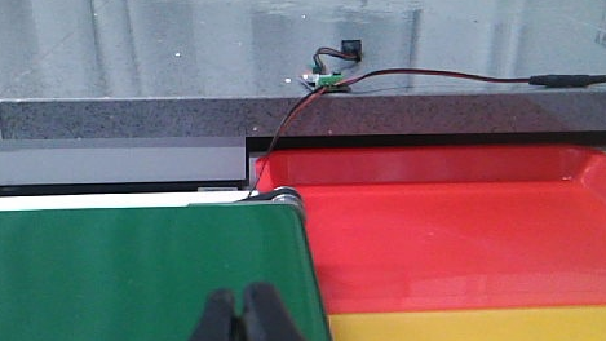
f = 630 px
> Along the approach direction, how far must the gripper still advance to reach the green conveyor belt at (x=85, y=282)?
8.1 inches
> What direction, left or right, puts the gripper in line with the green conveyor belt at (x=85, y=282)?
left
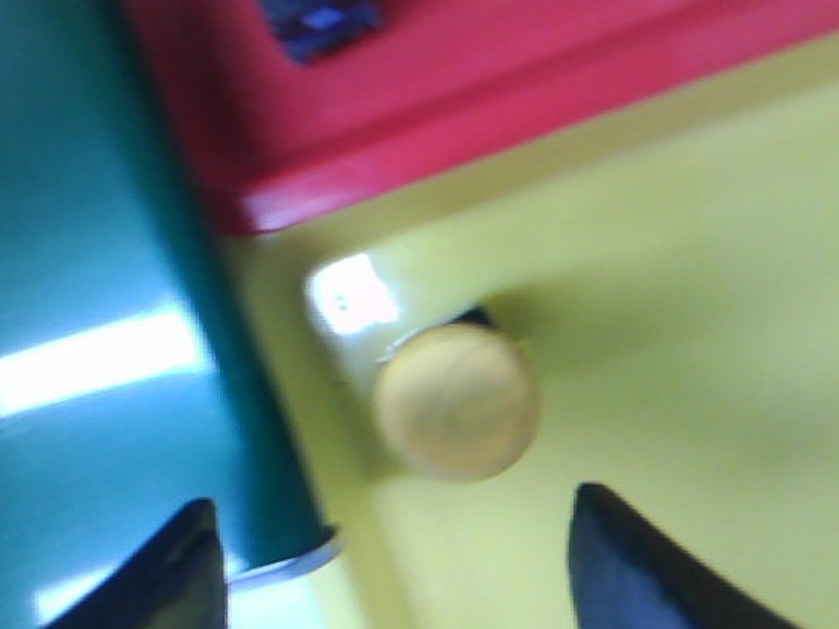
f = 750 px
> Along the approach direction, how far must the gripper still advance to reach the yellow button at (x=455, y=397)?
2.2 inches
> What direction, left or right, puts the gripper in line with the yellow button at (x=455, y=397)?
right
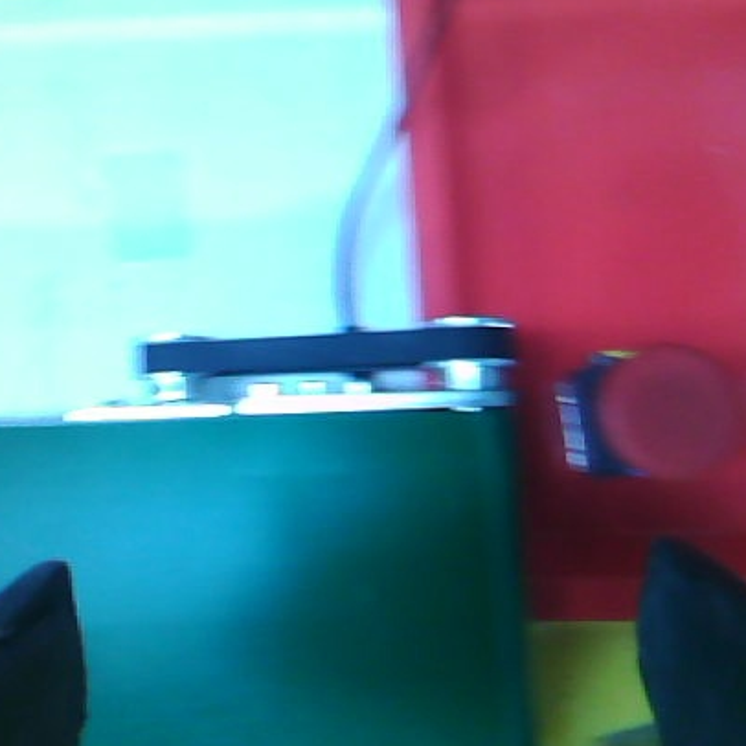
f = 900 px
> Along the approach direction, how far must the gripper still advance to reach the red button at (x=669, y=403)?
5.2 inches
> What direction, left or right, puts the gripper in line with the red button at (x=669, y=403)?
right
